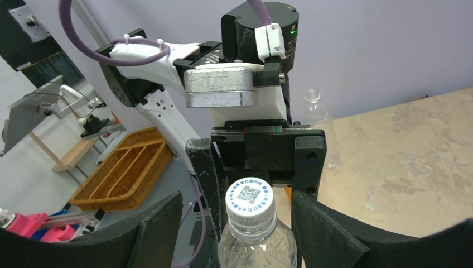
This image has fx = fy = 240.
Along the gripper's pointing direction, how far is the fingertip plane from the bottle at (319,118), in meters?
Still 0.334 meters.

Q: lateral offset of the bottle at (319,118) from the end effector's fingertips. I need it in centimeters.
From here, 17.9 centimeters right.

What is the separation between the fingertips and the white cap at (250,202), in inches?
0.5 inches away.

